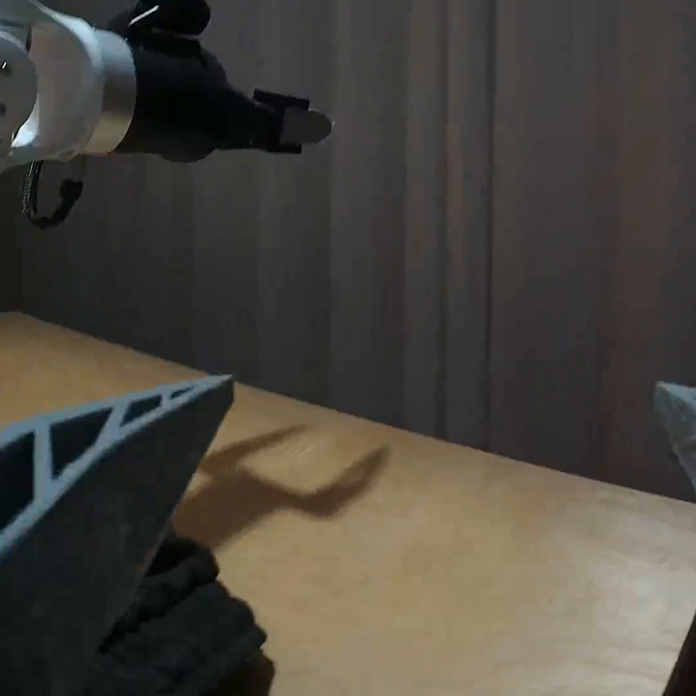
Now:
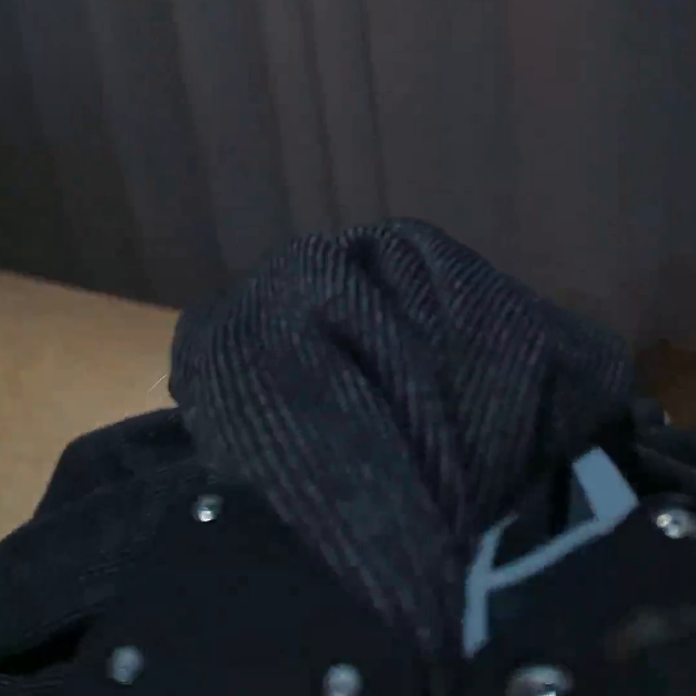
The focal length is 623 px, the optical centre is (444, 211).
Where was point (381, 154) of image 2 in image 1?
[486, 325]
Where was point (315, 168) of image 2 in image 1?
[427, 331]
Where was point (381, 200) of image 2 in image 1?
[481, 367]
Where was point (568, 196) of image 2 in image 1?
[653, 379]
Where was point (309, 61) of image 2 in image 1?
[435, 239]
